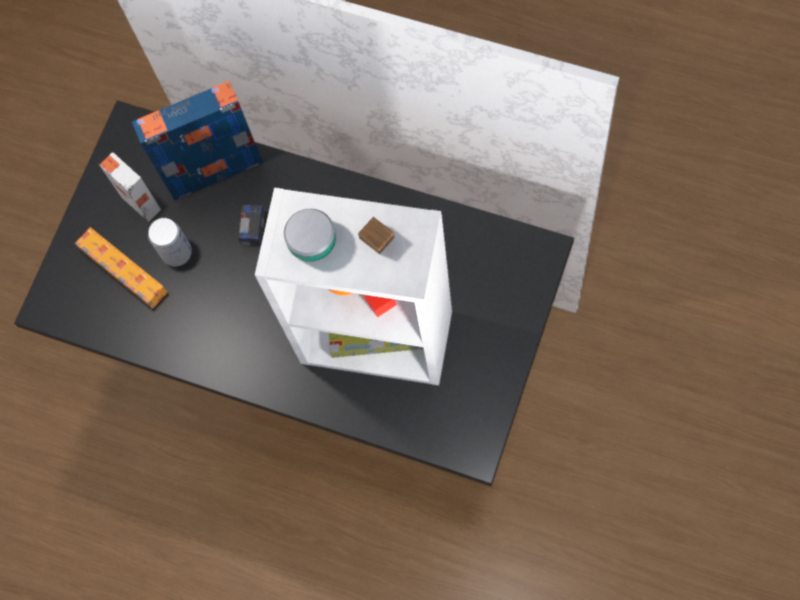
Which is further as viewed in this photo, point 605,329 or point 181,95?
point 605,329

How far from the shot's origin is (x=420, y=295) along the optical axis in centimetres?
217.4

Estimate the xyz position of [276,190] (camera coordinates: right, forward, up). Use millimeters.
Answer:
(-210, 2253, 186)

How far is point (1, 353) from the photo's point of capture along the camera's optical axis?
12.394ft

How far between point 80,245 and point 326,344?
0.570 meters

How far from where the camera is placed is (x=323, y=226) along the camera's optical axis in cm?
218.8

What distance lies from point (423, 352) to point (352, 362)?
14.6cm

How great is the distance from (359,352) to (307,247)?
0.540 meters

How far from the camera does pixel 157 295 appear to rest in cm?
275.7

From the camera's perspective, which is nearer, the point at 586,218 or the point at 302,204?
the point at 302,204

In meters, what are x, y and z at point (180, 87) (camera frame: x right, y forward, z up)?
(-0.524, 3.158, 0.507)

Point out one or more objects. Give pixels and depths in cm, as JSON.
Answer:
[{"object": "can", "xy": [169, 241], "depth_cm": 269.3}]

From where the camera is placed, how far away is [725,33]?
3939 mm

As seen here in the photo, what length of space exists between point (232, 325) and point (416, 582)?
42.60 inches

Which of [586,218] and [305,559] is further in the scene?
[305,559]

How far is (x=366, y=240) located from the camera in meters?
2.188

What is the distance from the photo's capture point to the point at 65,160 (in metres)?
3.960

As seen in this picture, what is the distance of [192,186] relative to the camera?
9.287 ft
